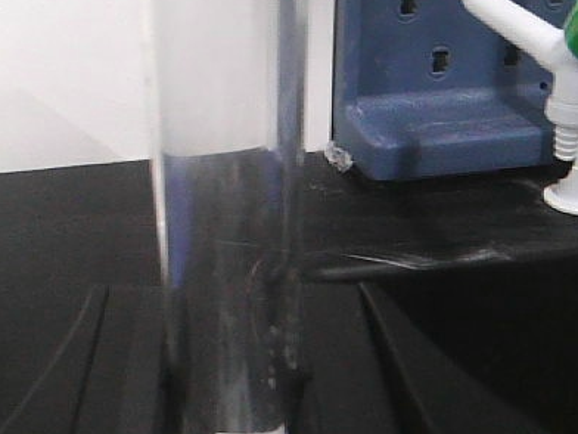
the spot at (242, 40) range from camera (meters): 0.080
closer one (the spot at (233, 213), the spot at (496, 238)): spot at (233, 213)
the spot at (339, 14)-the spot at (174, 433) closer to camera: spot at (174, 433)
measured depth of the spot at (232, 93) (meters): 0.082
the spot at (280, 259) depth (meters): 0.094
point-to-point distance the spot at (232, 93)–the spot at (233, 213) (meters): 0.016
